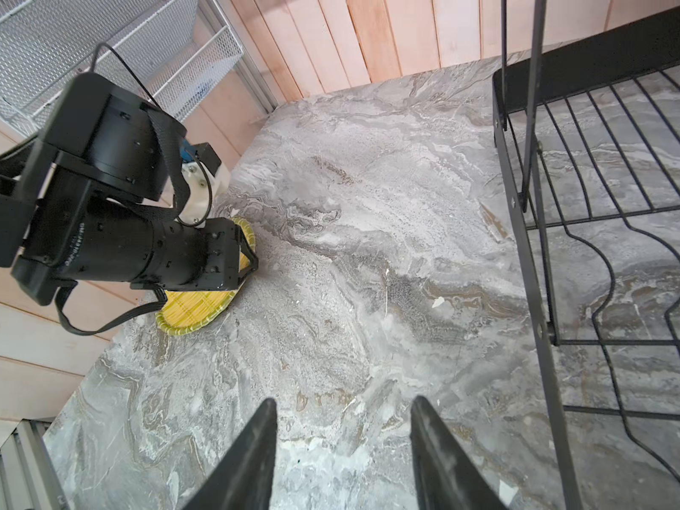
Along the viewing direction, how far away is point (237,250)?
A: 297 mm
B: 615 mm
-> A
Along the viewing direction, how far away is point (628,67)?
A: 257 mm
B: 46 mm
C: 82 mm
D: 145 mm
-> A
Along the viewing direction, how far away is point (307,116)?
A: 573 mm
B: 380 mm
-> A
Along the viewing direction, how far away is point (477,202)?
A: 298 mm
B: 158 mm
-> A
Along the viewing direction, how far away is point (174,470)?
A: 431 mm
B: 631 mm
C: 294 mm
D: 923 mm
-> C
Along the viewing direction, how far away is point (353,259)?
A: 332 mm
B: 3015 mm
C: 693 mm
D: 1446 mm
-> A
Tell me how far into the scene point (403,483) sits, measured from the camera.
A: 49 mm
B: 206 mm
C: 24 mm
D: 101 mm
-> B
